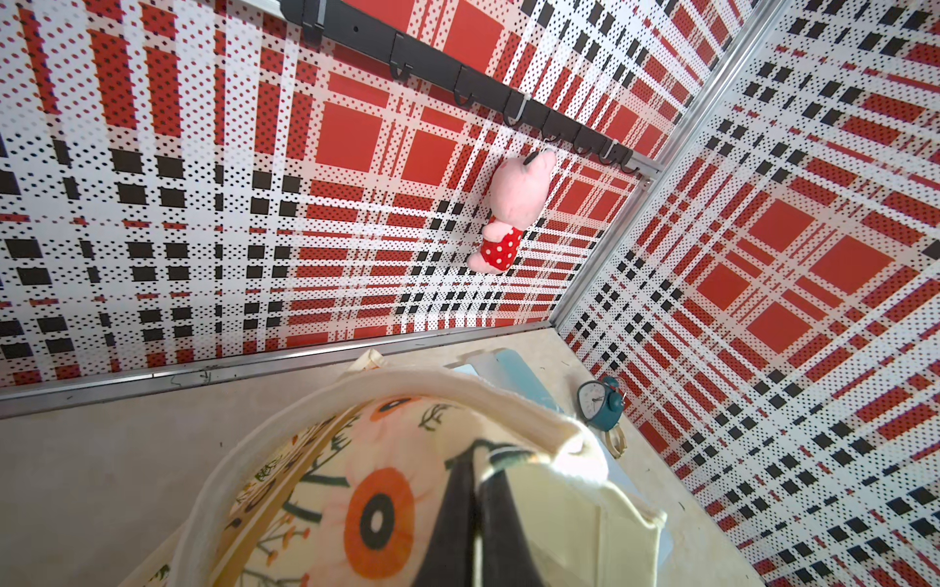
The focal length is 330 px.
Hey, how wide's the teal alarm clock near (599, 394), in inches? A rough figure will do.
4
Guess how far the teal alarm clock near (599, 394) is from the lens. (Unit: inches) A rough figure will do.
27
